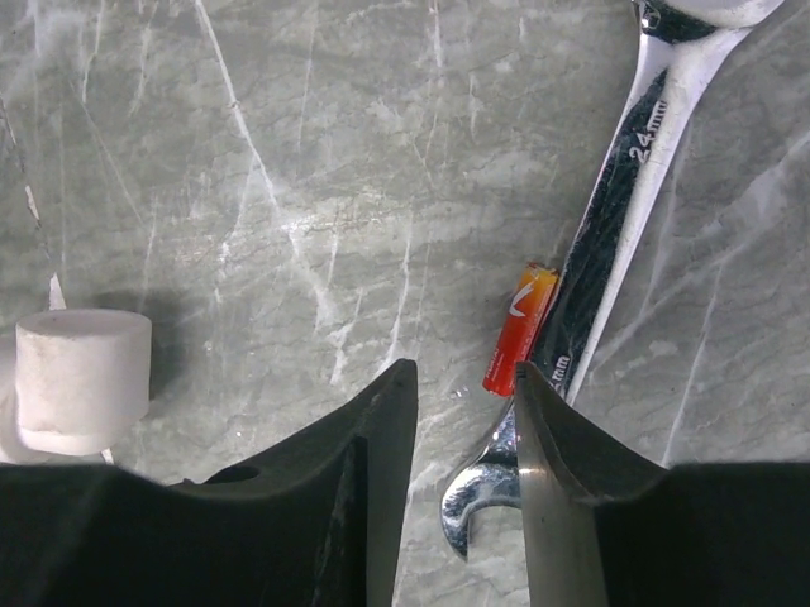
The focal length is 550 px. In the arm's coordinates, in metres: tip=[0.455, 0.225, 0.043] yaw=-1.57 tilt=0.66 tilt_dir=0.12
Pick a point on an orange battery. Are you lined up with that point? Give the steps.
Orange battery: at (530, 300)
Spot straight below the gripper: (475, 337)
Error right in the picture ≈ 0.018 m
Error up in the picture ≈ 0.014 m
Picture right, in the arm's axes = (cos(yaw), sin(yaw)) = (cos(-1.57), sin(-1.57)) = (0.001, -1.000)
Picture up, in the arm's axes = (-sin(yaw), cos(yaw)) = (1.000, 0.001)
Move = error right × picture right + error up × picture up = 0.018 × (0.001, -1.000) + 0.014 × (1.000, 0.001) = (0.014, -0.018) m
Goal = tip + move = (0.455, 0.225) + (0.014, -0.018) = (0.469, 0.207) m
Distance to move = √(0.014² + (-0.018)²) = 0.023 m
Lined up (within 0.02 m)? 0.023 ≥ 0.02, so no
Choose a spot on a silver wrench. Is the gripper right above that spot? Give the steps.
Silver wrench: at (687, 41)
Spot straight below the gripper: (475, 337)
Error right in the picture ≈ 0.060 m
Error up in the picture ≈ 0.087 m
Picture right, in the arm's axes = (cos(yaw), sin(yaw)) = (cos(-1.57), sin(-1.57)) = (0.001, -1.000)
Picture up, in the arm's axes = (-sin(yaw), cos(yaw)) = (1.000, 0.001)
Move = error right × picture right + error up × picture up = 0.060 × (0.001, -1.000) + 0.087 × (1.000, 0.001) = (0.087, -0.060) m
Goal = tip + move = (0.455, 0.225) + (0.087, -0.060) = (0.542, 0.165) m
Distance to move = √(0.087² + (-0.060)²) = 0.106 m
Lined up (within 0.02 m)? 0.106 ≥ 0.02, so no
